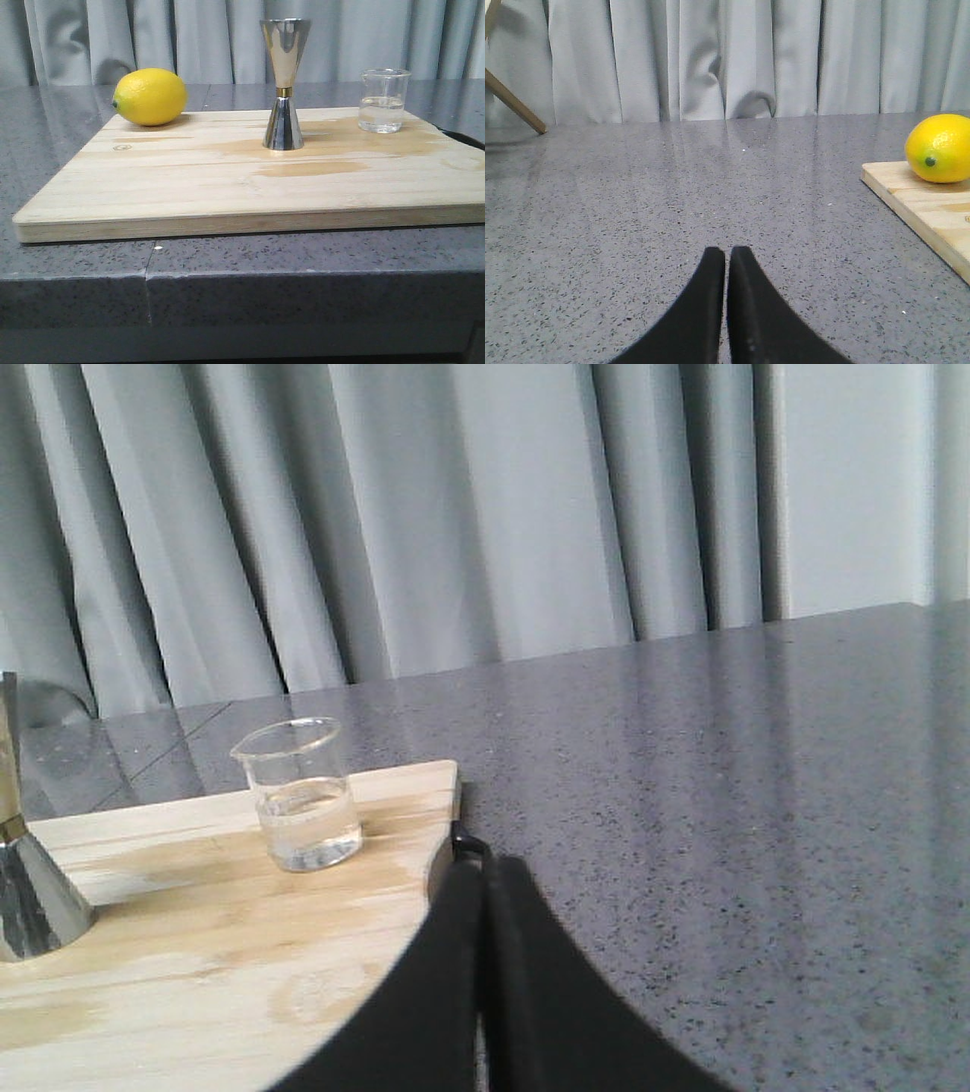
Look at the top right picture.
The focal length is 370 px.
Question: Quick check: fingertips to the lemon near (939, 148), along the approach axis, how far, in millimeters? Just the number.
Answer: 212

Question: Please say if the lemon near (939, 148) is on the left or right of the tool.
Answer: right

